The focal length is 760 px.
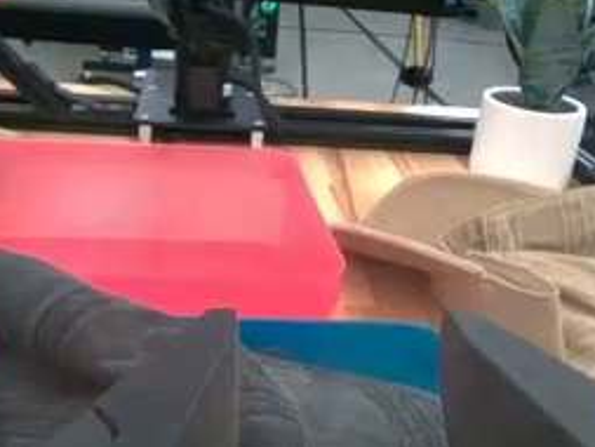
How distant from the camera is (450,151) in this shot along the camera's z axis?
0.78 metres

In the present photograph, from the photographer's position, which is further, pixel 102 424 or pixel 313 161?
pixel 313 161

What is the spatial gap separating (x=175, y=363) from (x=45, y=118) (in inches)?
27.28

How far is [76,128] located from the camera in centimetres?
73.2

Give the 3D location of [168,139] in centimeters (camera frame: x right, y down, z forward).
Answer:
(-12.4, -8.0, 72.3)

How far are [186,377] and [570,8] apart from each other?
616mm

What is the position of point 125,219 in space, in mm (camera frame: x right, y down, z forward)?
(-122, -3, 534)

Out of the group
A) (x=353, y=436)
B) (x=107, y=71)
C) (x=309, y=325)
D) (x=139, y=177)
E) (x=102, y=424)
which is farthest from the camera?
(x=107, y=71)

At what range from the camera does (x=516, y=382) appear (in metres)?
0.08

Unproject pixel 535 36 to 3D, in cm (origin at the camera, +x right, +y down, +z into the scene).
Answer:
(20.1, -15.8, 64.7)

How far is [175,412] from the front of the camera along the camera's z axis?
0.07 metres

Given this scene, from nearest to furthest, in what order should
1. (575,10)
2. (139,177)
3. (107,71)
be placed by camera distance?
(139,177) < (575,10) < (107,71)

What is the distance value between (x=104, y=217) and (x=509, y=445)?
0.48 m

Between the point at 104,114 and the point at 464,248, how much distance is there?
381mm

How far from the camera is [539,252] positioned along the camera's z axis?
20.66 inches

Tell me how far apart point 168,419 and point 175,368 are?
0.01 m

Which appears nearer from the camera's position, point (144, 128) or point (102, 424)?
point (102, 424)

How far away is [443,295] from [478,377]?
390mm

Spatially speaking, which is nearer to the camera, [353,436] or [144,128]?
[353,436]

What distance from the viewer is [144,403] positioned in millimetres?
74

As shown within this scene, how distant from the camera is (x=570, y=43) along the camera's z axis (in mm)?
640

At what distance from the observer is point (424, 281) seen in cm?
52.5

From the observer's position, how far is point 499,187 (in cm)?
57.7
